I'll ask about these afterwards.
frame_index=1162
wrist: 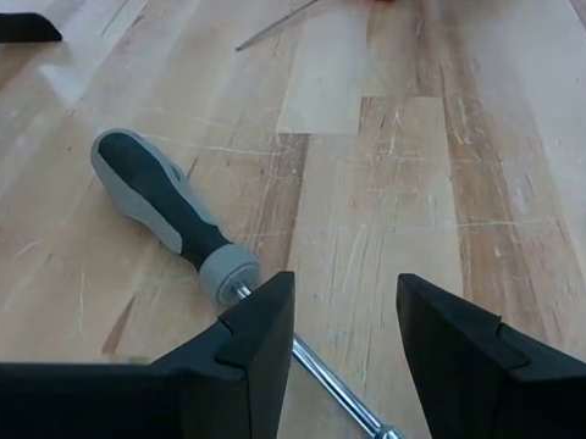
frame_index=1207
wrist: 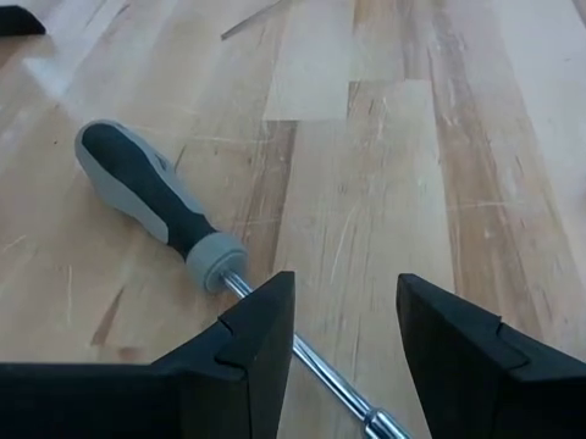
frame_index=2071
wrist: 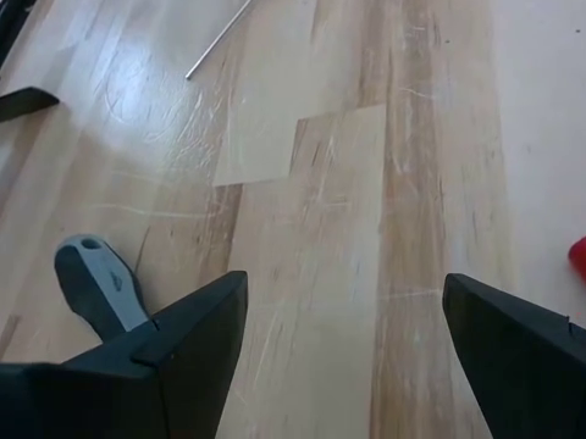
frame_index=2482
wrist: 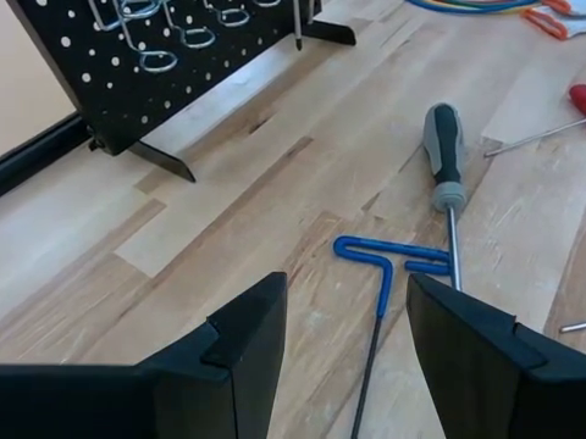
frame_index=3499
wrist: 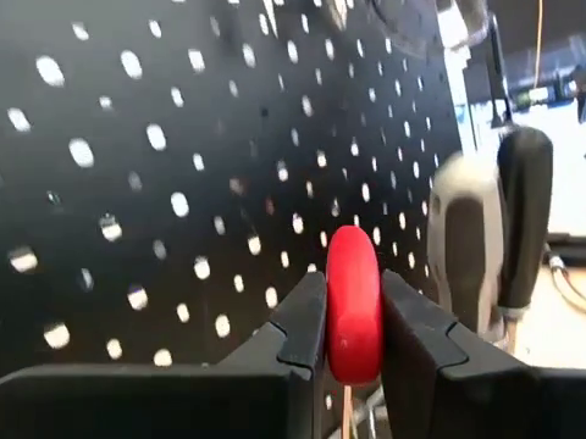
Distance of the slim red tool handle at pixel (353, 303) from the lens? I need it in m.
0.086 metres
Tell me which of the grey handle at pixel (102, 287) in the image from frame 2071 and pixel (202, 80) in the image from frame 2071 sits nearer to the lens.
the grey handle at pixel (102, 287) in the image from frame 2071
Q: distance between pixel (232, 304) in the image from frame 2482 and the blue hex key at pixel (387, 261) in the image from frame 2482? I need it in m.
0.195 metres
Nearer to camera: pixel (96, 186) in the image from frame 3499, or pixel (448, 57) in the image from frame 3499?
pixel (96, 186) in the image from frame 3499
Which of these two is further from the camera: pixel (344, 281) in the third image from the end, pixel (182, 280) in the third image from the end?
pixel (182, 280) in the third image from the end
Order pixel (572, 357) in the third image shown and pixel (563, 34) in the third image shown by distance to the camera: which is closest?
pixel (572, 357) in the third image shown
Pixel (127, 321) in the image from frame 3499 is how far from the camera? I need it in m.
0.139 metres
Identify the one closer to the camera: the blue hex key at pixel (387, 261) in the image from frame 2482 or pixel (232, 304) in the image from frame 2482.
pixel (232, 304) in the image from frame 2482
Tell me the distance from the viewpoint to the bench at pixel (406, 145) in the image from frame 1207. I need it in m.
0.189 metres
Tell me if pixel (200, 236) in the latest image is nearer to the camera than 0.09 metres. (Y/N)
N
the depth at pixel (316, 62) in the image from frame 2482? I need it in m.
0.459 metres
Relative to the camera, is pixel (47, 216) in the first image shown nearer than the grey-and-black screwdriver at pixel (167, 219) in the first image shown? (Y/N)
N
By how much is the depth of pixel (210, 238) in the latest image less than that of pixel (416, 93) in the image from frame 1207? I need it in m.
0.051 metres
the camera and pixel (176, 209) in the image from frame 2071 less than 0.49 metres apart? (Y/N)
Y
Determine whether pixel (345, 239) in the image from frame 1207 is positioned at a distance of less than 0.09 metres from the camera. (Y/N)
N
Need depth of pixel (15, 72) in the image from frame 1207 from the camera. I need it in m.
0.281 metres
